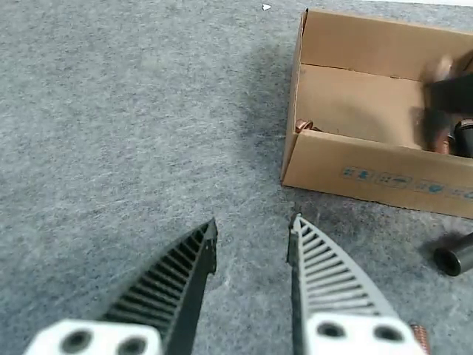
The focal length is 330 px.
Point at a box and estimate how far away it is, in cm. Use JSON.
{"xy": [355, 166], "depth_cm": 20.2}
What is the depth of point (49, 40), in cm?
32.2
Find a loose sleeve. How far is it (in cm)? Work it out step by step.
Pixel: (454, 254)
Endpoints: (452, 244), (464, 272)
Span in the image = sqrt((464 - 452)**2 + (272 - 244)**2) = 30 px
Physical span ~ 1.7 cm
Depth = focal length * physical span / span in the image = 330 * 1.7 / 30 = 18.7 cm
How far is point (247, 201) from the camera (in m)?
0.222
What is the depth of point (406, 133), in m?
0.263
